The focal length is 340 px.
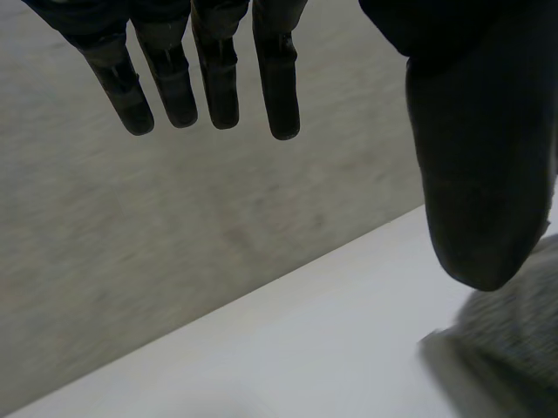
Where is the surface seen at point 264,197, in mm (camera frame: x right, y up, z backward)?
(-30, 28, -665)

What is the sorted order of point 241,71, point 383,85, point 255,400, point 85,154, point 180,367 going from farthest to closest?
point 383,85, point 241,71, point 85,154, point 180,367, point 255,400

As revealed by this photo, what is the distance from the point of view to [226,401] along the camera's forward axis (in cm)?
36.2

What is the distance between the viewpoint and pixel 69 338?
50.1 centimetres

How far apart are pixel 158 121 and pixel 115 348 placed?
0.375m

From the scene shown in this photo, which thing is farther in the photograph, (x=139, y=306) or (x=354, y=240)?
(x=354, y=240)

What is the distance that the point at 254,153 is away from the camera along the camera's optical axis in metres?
0.662

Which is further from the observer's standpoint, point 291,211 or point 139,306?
point 291,211

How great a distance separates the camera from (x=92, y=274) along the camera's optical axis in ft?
1.711

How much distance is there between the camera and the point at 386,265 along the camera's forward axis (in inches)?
23.36

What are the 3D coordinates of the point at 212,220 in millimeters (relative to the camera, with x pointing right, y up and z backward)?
(-121, -16, -615)

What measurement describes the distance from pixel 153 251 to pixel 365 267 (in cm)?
36.4

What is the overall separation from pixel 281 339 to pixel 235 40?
0.552 m

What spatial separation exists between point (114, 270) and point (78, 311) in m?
0.076

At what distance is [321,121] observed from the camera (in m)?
0.741

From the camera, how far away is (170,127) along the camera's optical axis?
0.592 meters

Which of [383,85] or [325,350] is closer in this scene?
[325,350]

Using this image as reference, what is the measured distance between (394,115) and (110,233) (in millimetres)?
688

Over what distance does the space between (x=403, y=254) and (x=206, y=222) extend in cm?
36.0

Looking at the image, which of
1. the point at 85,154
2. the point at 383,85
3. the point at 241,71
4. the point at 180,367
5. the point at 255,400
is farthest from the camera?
the point at 383,85

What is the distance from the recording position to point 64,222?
1.671ft

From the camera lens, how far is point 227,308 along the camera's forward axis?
1.921 ft

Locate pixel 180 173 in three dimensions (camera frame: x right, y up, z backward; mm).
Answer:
(-173, 66, -594)
